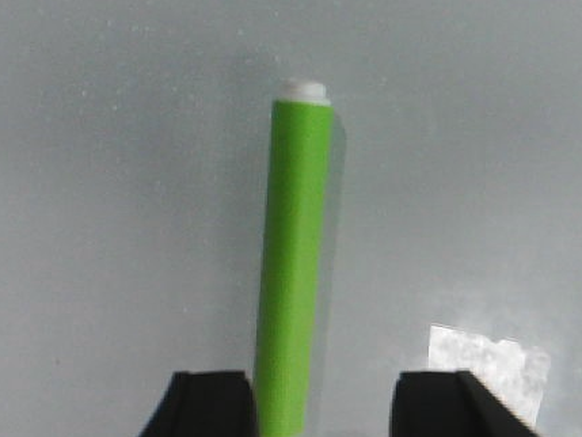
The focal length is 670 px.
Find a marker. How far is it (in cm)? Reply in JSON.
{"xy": [301, 124], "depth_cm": 17.0}
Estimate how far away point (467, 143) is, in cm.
18.1
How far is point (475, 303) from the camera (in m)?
0.188
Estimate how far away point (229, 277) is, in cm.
19.4
